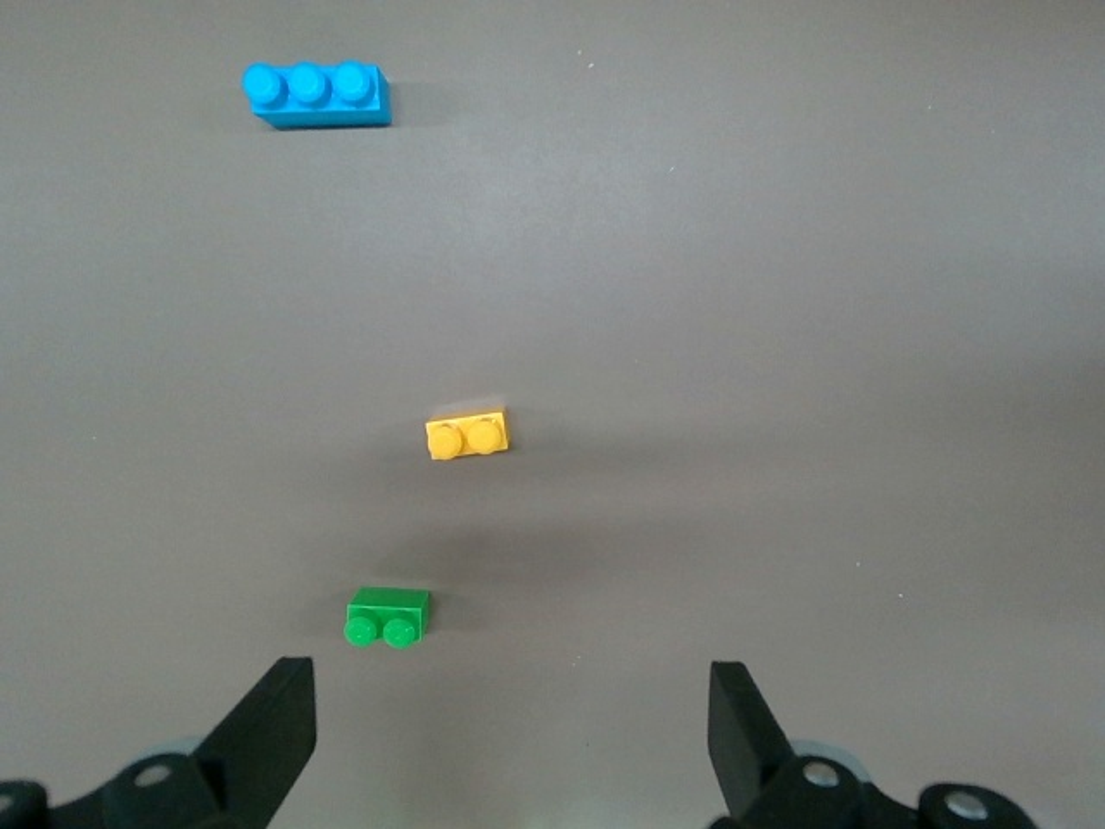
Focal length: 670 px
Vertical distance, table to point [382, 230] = 0.0 in
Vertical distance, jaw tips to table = 16.3 in
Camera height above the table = 22.2 in
